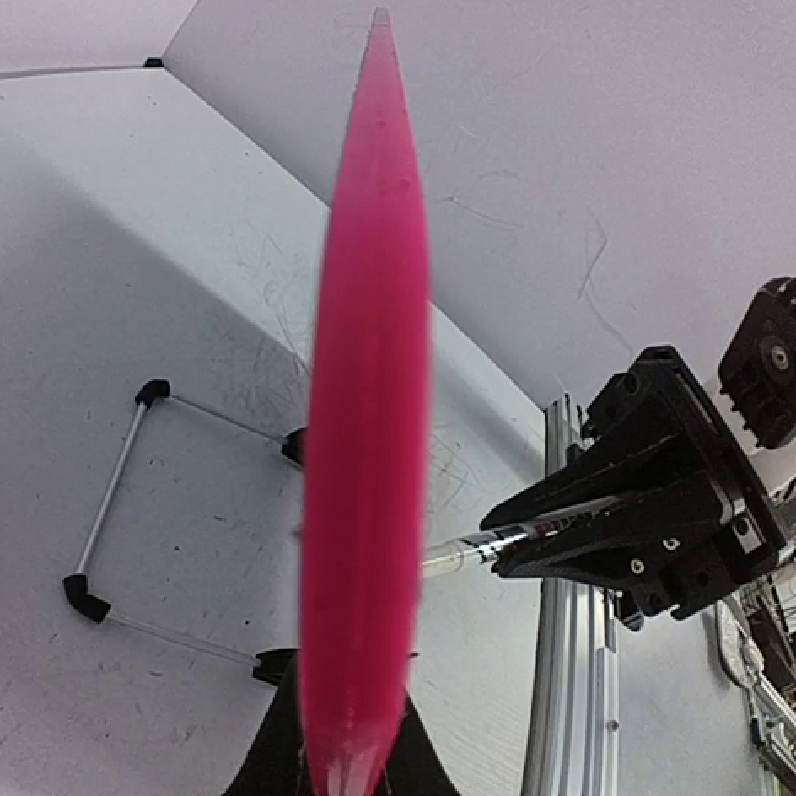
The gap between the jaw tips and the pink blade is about 6 centimeters.
